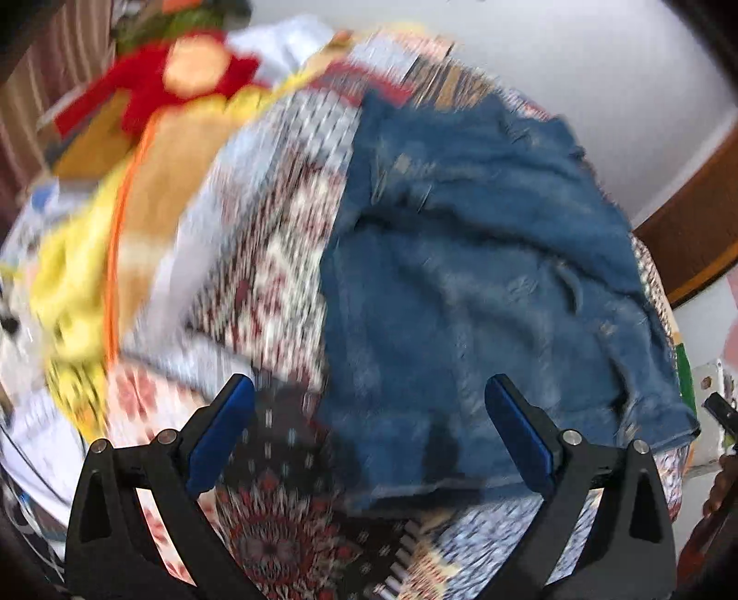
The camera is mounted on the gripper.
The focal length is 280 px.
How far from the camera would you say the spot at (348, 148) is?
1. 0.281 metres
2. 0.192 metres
1. 0.281 metres
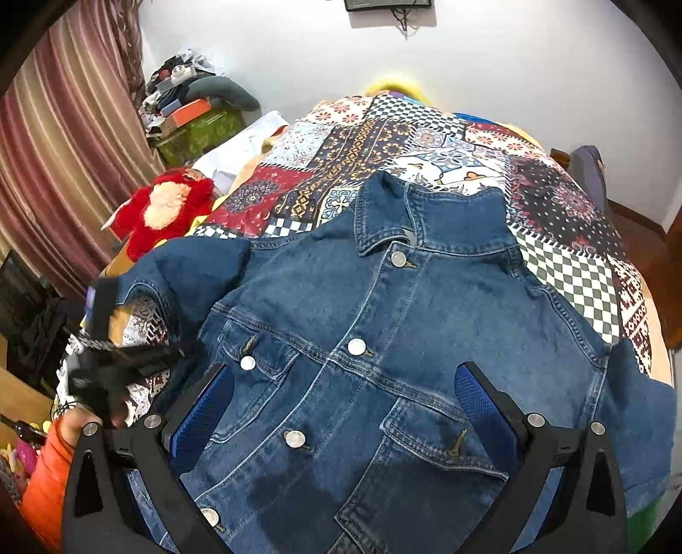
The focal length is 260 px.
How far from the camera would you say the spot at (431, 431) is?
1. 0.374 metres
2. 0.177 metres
2. 0.177 metres
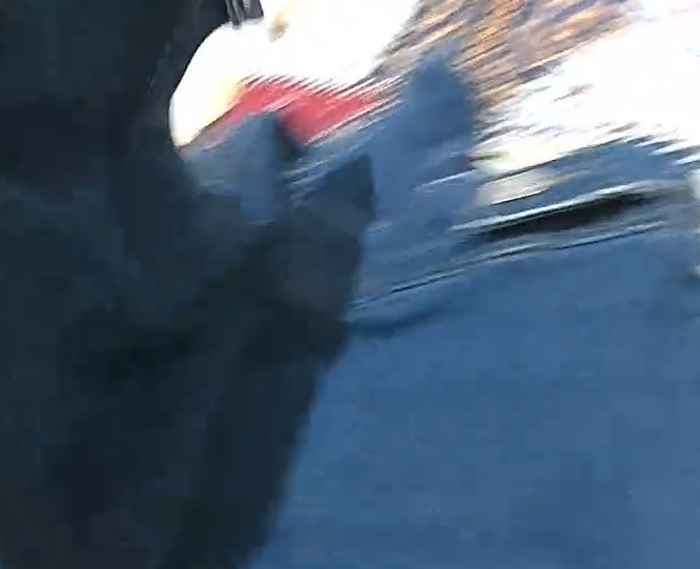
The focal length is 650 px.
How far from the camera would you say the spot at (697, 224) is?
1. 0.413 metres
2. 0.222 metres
2. 0.222 metres
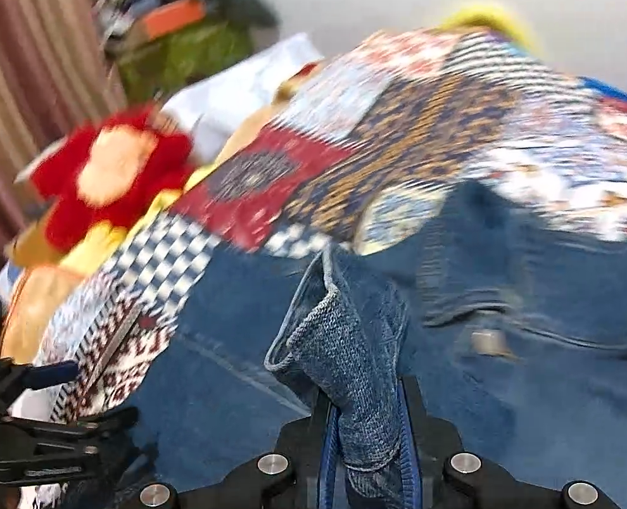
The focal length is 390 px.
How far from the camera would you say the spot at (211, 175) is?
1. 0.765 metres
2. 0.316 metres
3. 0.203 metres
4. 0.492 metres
4. 0.492 metres
